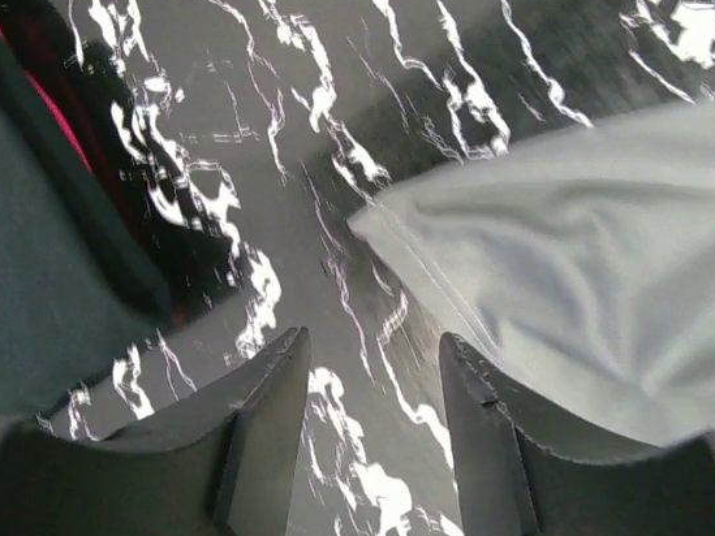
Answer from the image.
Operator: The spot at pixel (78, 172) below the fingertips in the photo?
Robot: no
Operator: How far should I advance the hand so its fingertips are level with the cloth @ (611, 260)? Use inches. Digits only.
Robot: 3.4
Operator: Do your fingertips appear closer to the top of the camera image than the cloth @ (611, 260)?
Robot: no
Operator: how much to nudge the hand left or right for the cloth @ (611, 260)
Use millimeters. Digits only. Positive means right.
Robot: 115
